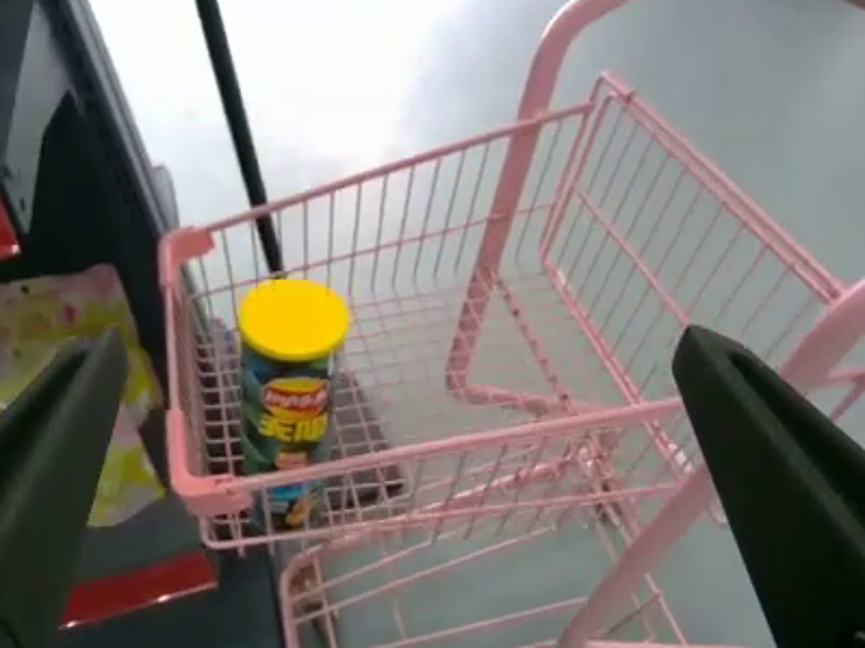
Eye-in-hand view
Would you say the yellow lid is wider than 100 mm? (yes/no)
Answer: No
